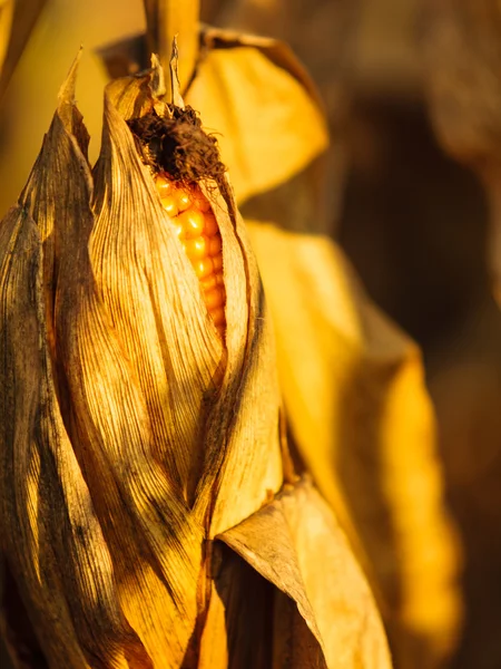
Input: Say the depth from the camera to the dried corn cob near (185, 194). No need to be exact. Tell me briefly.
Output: About 18 in from the camera.
